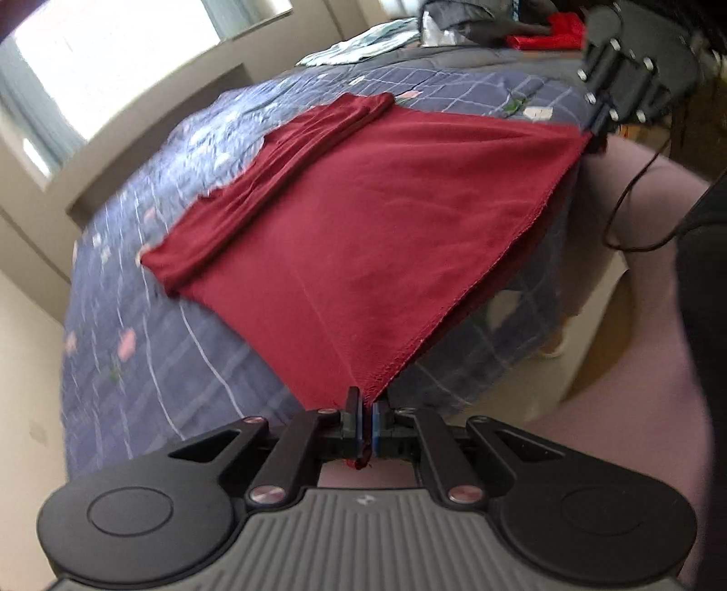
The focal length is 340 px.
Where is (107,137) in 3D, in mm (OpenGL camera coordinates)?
(-1414, 946, -1224)

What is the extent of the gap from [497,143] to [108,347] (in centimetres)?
55.7

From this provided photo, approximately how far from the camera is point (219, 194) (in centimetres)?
47.5

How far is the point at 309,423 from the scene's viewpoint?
3.72 inches

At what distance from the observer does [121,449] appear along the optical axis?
0.266 meters

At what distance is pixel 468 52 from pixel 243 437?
0.987 metres

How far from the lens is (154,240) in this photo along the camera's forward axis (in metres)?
0.534

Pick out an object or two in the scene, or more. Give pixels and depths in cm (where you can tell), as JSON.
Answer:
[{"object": "blue checked quilt", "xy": [159, 363], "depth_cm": 31.8}, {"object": "window", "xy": [113, 59]}, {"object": "dark red garment", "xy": [363, 218], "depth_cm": 28.0}, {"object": "black cable", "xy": [617, 207]}]

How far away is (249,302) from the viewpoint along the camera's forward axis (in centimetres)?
29.8

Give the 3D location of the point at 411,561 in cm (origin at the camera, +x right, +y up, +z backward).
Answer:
(0.7, -3.9, -4.2)

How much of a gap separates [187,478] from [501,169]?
0.952ft

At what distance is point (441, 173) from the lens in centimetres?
27.5

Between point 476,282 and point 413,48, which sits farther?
point 413,48

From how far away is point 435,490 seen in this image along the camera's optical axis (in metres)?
0.060

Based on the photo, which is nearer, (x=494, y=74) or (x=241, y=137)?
(x=494, y=74)

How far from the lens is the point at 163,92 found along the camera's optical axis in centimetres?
131.2

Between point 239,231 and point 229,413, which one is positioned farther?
point 239,231

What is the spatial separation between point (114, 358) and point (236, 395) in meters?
0.258
